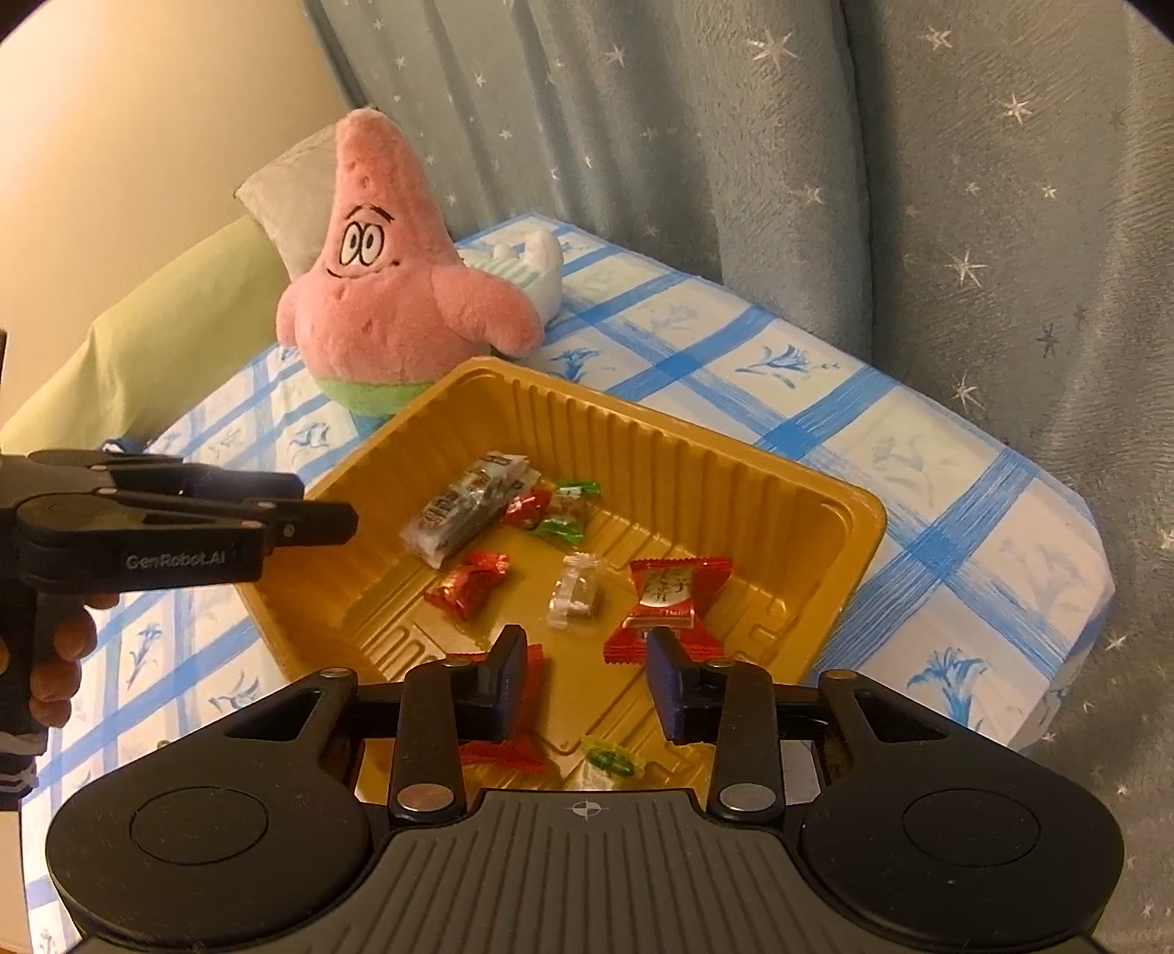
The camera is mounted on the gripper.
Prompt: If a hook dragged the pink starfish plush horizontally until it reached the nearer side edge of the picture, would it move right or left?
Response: left

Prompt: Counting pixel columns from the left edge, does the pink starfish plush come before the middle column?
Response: yes

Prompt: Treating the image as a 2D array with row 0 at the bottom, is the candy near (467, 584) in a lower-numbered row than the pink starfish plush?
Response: yes

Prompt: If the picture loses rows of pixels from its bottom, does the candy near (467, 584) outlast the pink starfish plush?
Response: no

